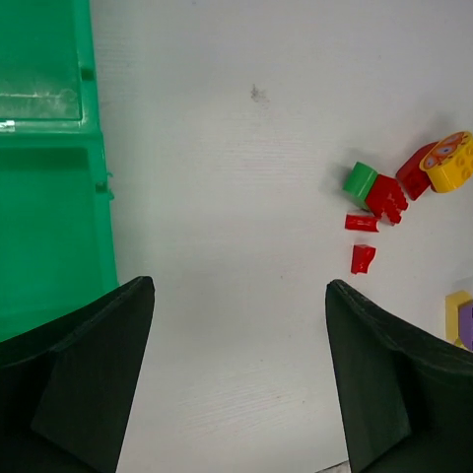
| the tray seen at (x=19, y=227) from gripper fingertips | 8.9 inches |
